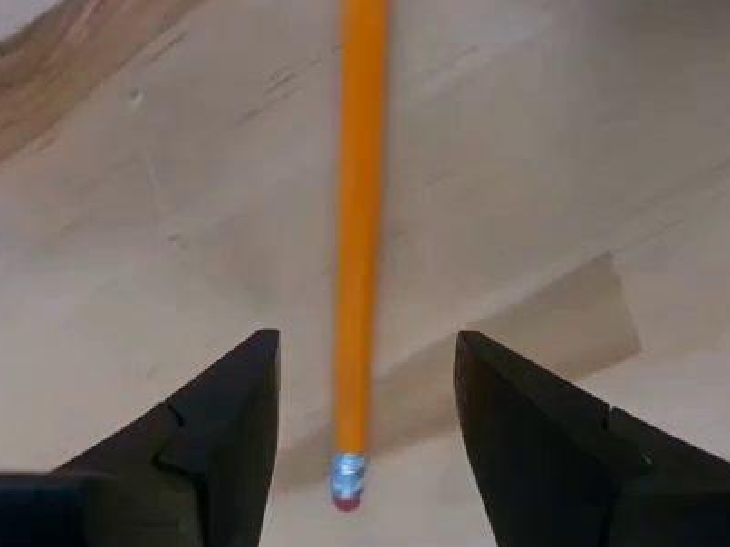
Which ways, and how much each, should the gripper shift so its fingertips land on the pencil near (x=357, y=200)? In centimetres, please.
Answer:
0.4 left, 2.7 up and 1.3 forward
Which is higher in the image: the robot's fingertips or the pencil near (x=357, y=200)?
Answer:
the pencil near (x=357, y=200)
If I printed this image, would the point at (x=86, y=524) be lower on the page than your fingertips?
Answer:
yes
